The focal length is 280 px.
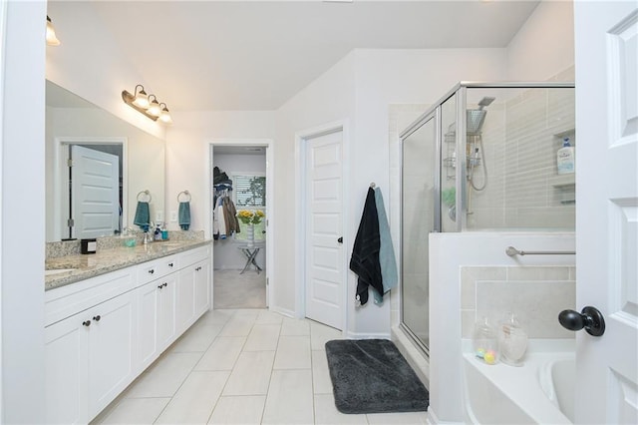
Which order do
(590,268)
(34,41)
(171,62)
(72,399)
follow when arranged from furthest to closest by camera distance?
1. (171,62)
2. (72,399)
3. (34,41)
4. (590,268)

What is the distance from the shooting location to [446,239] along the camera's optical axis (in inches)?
57.6

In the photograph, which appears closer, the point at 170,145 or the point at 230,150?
the point at 170,145

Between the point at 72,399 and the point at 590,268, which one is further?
the point at 72,399

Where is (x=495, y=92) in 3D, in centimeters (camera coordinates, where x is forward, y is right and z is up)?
(167, 107, 73)

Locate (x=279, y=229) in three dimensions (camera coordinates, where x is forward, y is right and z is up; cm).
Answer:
(336, -48, -21)

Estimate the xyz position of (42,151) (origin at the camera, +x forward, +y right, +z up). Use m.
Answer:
(0.89, -0.89, 0.20)

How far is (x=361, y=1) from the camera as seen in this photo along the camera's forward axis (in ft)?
7.34

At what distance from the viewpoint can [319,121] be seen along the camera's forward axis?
2908mm

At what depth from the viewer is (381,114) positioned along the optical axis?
2613mm

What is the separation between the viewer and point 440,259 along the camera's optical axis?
146 cm

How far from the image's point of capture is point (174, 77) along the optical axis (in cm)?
294

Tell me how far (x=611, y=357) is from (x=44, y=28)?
179cm

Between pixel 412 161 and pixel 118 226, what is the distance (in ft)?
8.97

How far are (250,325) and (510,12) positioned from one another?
3.76 m

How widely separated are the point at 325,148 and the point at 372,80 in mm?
785

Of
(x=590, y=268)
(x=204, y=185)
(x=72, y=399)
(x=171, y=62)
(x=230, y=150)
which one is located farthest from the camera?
(x=230, y=150)

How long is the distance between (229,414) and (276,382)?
1.24ft

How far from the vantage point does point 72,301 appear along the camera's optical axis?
132 centimetres

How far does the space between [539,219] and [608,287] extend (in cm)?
126

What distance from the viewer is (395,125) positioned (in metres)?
2.61

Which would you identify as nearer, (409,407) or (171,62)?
(409,407)

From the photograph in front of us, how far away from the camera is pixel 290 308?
3.19 meters
